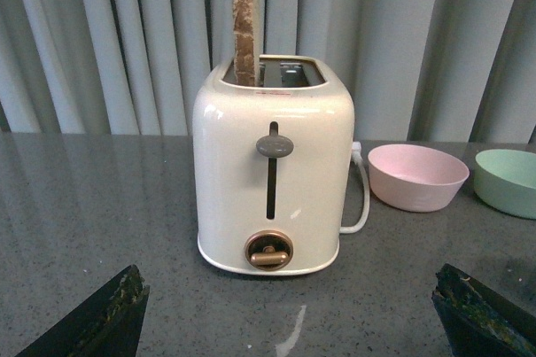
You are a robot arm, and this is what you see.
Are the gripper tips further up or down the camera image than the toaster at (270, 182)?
Down
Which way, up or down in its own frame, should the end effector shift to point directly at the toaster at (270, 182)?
Down
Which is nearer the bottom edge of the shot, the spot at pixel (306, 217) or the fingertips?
The fingertips
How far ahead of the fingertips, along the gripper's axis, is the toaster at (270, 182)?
Around 0.148 m
